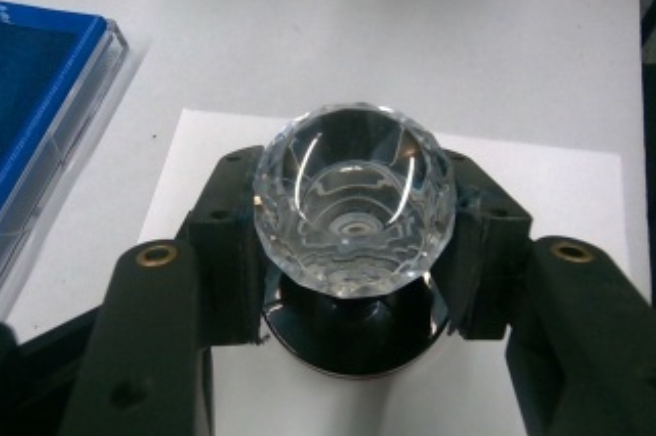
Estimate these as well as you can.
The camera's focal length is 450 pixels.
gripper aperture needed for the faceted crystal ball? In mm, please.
41 millimetres
